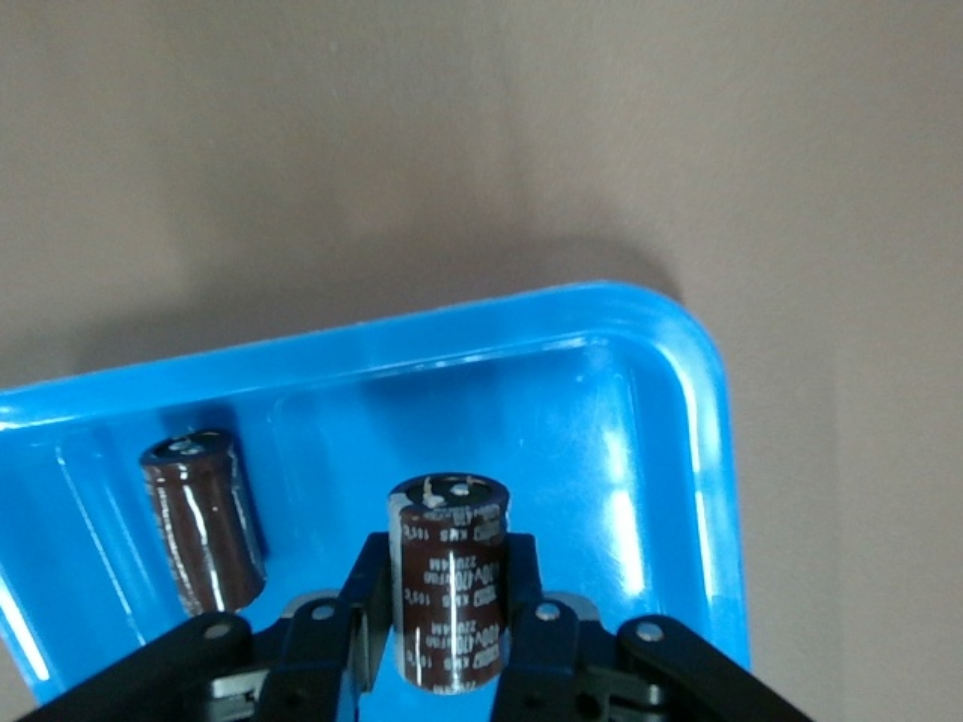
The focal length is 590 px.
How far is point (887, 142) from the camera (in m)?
0.17
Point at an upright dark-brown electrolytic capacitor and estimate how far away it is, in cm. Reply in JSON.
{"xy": [449, 578], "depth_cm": 13.6}
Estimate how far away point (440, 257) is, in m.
0.19
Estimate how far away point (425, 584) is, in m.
0.14
